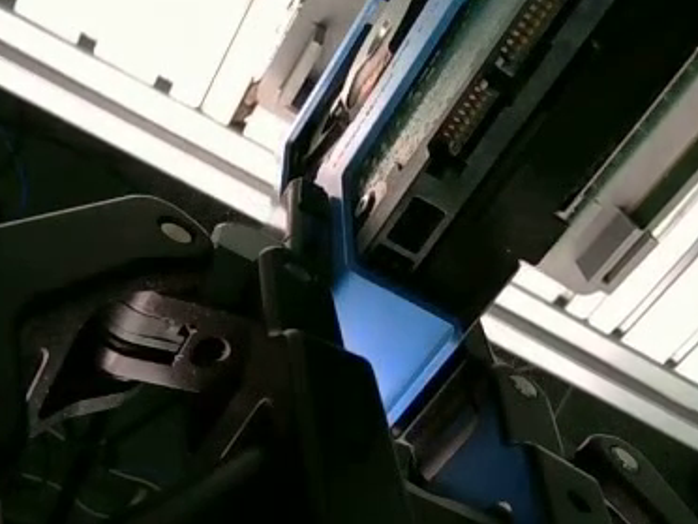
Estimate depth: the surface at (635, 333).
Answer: Maybe 0.426 m.
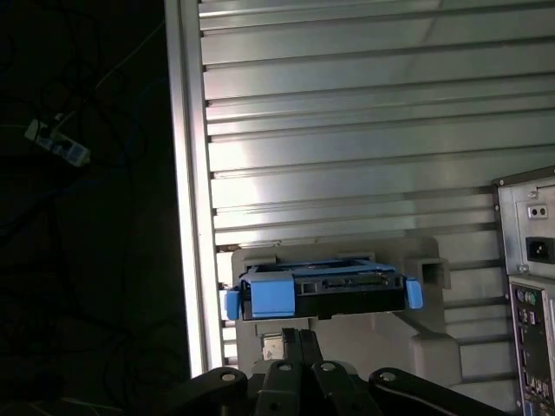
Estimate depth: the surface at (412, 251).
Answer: Maybe 0.362 m.
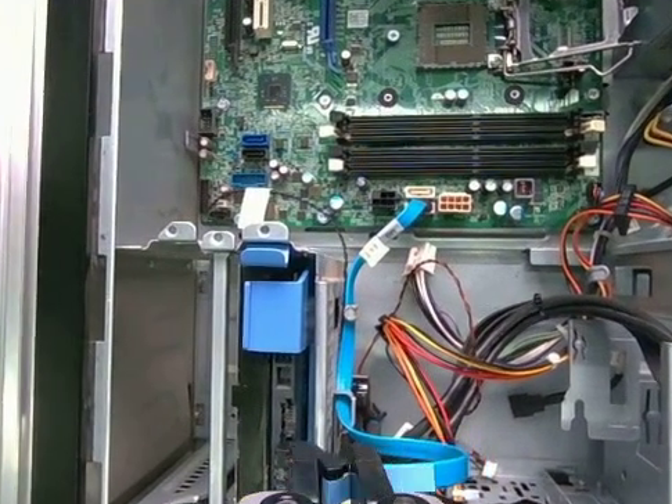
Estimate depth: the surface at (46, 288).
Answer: Maybe 0.194 m.
